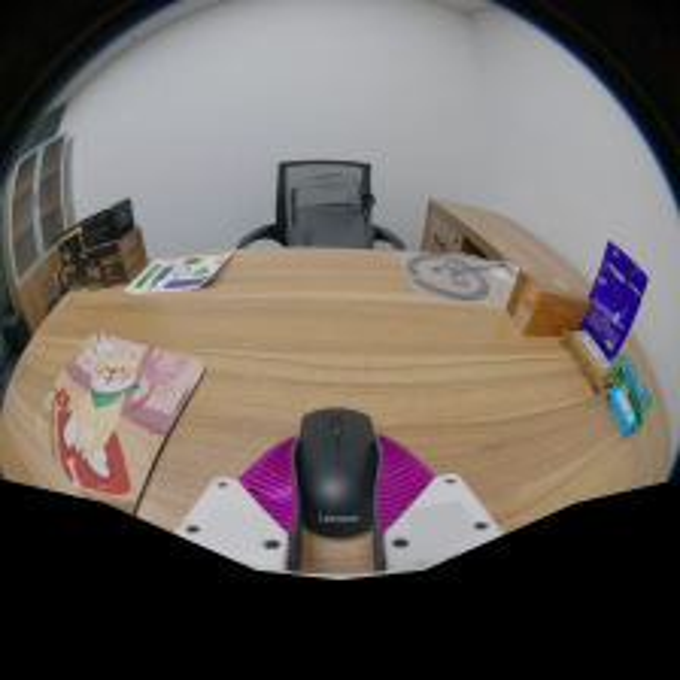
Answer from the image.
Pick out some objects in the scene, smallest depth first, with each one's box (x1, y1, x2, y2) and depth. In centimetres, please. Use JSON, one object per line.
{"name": "small brown box", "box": [507, 270, 589, 337], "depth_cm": 29.4}
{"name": "white green paper leaflet", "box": [124, 252, 234, 294], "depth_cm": 41.8}
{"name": "wooden cabinet", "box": [422, 200, 589, 298], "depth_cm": 73.5}
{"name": "black office chair", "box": [237, 161, 404, 249], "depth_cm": 96.6}

